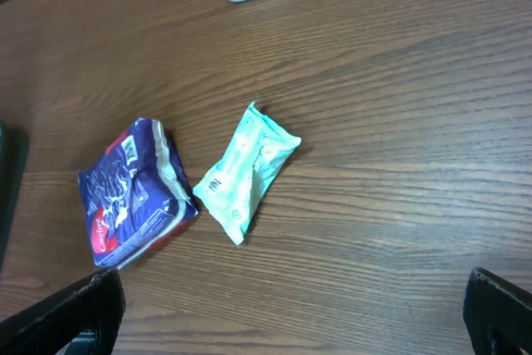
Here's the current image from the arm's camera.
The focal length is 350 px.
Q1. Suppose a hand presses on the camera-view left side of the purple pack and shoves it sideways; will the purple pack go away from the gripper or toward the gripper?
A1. toward the gripper

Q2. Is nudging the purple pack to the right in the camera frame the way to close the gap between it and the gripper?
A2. yes

